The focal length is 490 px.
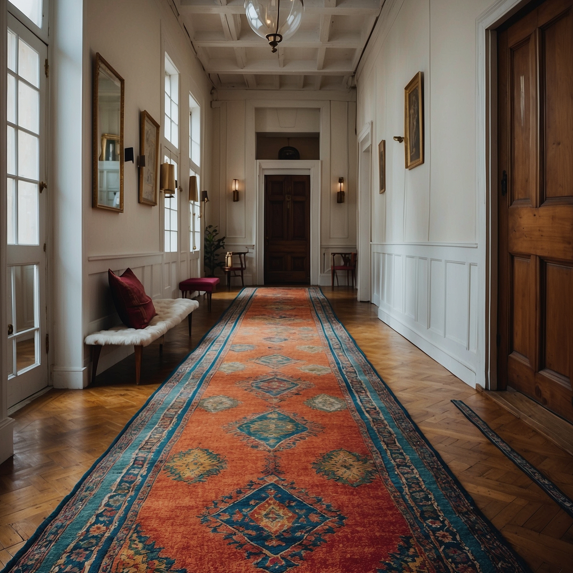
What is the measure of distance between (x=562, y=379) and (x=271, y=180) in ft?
34.2

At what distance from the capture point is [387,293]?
6920 mm

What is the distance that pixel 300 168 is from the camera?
11.9 metres

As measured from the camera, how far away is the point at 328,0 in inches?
270

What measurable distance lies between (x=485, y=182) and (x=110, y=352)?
327 cm

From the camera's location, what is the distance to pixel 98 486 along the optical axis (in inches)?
80.6

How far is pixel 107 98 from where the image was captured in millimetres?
4119

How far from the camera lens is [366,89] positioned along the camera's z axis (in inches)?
351

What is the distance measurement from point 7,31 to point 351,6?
5562mm

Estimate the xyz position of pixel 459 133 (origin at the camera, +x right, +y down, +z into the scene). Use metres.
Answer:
(1.38, -1.22, 3.93)

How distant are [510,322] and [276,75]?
902 cm

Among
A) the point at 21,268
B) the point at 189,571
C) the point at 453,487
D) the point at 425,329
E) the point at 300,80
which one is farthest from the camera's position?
the point at 300,80

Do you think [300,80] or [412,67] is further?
[300,80]

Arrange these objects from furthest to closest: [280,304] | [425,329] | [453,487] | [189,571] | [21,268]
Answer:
1. [280,304]
2. [425,329]
3. [21,268]
4. [453,487]
5. [189,571]

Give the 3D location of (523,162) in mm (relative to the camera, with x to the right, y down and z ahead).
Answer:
(1506, -785, 3139)

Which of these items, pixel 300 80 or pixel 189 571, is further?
pixel 300 80

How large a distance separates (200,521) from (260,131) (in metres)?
11.3

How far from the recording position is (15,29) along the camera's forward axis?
305cm

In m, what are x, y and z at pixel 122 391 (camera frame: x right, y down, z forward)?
(-1.16, 0.75, 3.51)

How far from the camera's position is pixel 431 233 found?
4764 mm

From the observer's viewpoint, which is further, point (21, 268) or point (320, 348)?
point (320, 348)

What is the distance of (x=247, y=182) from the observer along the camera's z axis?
1176 centimetres

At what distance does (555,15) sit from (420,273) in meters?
2.79
